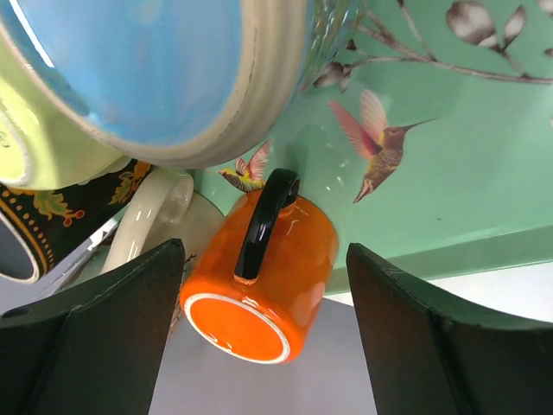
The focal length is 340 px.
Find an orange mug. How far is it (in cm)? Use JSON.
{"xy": [289, 259], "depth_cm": 19.6}
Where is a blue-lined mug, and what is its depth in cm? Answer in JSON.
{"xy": [155, 69], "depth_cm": 7.2}
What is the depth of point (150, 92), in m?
0.077
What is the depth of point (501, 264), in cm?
19.4
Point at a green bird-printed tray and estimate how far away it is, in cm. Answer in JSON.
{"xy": [449, 173], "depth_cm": 18.4}
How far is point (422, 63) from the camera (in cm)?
15.6
